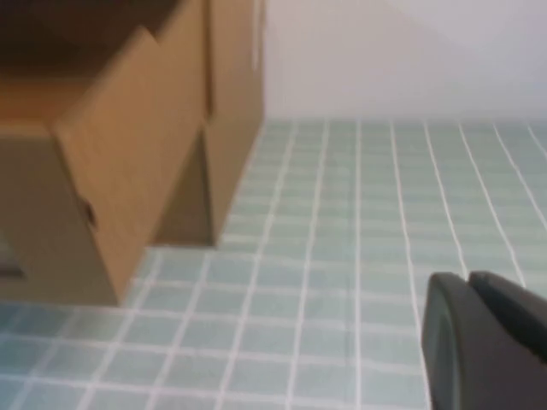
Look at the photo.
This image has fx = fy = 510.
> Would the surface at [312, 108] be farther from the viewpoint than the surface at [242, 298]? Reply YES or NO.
YES
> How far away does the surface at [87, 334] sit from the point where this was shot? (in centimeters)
42.6
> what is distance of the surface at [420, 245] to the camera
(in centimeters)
51.1
